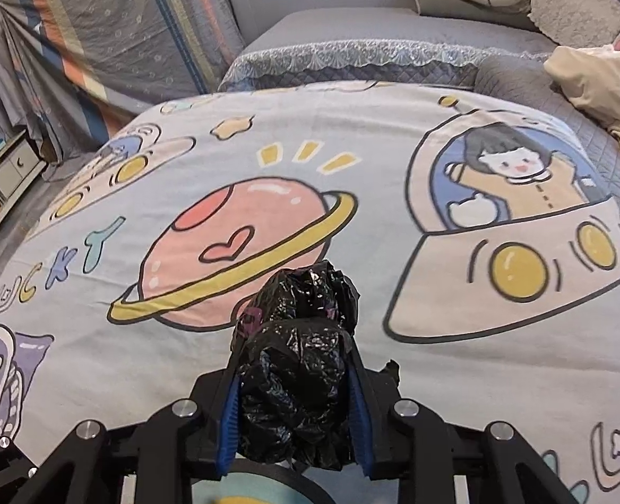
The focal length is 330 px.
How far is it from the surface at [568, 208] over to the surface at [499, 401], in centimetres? 18.0 centimetres
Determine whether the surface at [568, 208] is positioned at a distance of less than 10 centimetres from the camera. nope
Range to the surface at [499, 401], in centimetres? 14.1 centimetres
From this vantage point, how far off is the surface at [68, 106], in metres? 1.676 metres
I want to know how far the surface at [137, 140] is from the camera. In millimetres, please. 424 millimetres
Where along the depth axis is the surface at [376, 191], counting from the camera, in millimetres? 259 millimetres
